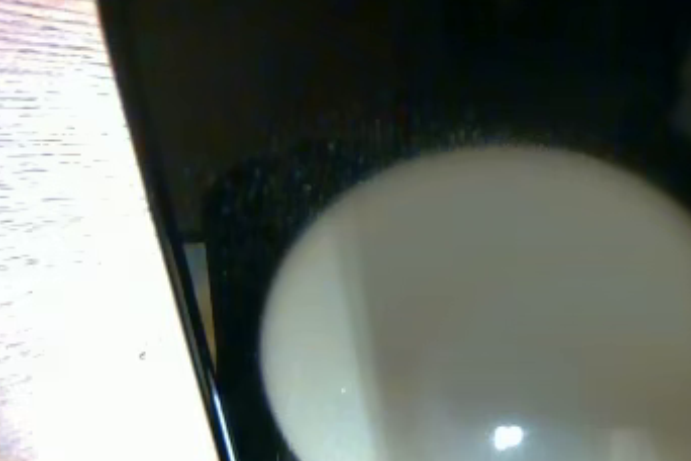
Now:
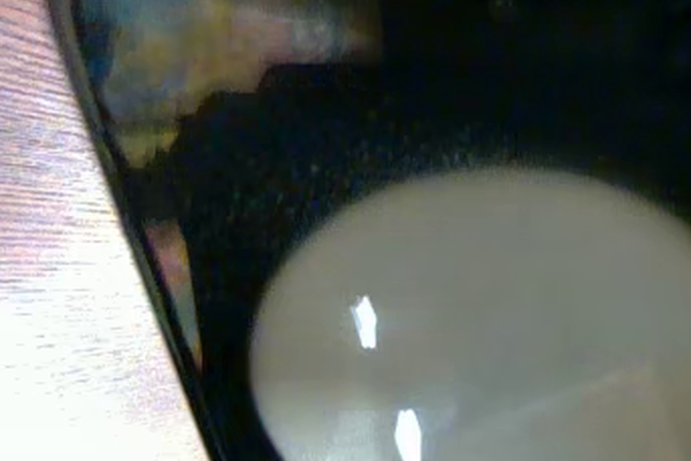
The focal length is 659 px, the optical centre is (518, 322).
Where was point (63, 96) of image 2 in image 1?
out of view
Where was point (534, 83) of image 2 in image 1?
moved
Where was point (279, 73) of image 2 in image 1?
moved
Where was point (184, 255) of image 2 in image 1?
moved
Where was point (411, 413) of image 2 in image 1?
moved
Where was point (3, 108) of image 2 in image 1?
out of view
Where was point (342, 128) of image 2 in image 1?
moved
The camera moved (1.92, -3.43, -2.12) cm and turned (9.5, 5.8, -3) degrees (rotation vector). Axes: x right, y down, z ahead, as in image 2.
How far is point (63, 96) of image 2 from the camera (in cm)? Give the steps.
Same point in image 1: out of view, so can't triangulate
Depth by eye ≈ 15.4 cm
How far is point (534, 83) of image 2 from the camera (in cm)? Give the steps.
Same point in image 1: it moved, so can't triangulate
Depth by eye ≈ 6.2 cm
